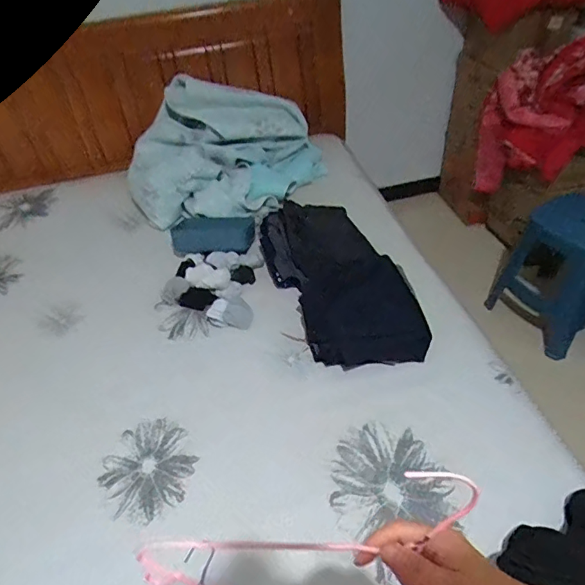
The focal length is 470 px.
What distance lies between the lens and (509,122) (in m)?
1.72

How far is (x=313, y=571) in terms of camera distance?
839mm

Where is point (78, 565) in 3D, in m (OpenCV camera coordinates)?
(-0.397, 0.507, 0.881)

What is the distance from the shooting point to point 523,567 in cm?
76.6

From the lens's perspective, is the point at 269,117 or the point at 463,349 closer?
the point at 463,349

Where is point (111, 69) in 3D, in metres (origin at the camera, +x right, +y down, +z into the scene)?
(-0.676, -0.832, 1.770)

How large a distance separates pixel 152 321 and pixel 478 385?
0.87 metres

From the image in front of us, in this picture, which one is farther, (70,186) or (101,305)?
(70,186)

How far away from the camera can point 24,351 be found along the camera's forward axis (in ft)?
4.14

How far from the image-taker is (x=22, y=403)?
1.16m

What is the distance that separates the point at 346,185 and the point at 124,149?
93.5 cm

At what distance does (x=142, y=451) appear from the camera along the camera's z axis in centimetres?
104.4

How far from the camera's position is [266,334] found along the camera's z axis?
50.35 inches

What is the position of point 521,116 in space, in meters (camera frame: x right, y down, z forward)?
(0.795, -0.612, 1.649)

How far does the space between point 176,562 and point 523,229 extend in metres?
1.89

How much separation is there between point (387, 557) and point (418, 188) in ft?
7.06

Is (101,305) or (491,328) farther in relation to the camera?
(491,328)

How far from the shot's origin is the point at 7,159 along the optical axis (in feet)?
6.08

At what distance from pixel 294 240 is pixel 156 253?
444 mm

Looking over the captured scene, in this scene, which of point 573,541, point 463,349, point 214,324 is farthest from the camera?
point 214,324

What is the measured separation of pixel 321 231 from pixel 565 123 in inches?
32.56

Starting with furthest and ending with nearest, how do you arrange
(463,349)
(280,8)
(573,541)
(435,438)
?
(280,8), (463,349), (435,438), (573,541)

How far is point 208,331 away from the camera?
1.30 m
